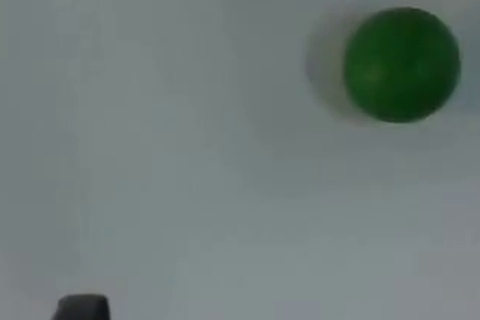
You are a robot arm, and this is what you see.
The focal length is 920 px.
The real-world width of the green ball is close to 0.043 m.
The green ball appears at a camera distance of 0.346 m.
